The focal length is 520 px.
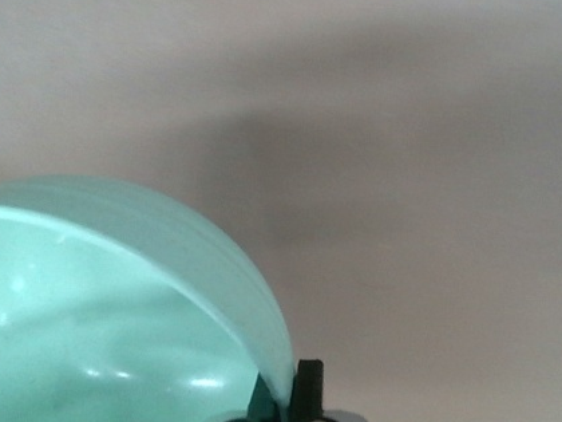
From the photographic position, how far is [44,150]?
41.7cm

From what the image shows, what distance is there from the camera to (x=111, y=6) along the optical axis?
350 millimetres

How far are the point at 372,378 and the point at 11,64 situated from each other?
36.2cm

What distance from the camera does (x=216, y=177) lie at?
37.8 cm

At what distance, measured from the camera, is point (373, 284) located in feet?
1.222

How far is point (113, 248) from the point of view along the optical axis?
125 mm

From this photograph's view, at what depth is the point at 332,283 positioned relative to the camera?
0.384 meters

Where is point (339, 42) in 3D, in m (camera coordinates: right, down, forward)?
(0.036, -0.103, 0.312)

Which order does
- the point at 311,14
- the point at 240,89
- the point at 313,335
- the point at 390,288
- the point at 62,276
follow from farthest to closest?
the point at 313,335 > the point at 390,288 > the point at 240,89 > the point at 311,14 > the point at 62,276

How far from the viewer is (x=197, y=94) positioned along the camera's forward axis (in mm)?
356

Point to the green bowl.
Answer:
[56,332]

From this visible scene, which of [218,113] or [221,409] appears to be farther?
[218,113]

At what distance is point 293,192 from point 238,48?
102mm

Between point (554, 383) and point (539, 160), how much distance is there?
0.170 metres

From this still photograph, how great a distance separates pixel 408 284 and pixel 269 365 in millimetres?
248

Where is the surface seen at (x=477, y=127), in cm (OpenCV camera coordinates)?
(12.0, -5.1, 30.6)

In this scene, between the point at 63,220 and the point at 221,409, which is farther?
the point at 221,409

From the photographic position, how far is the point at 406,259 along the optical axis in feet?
1.168
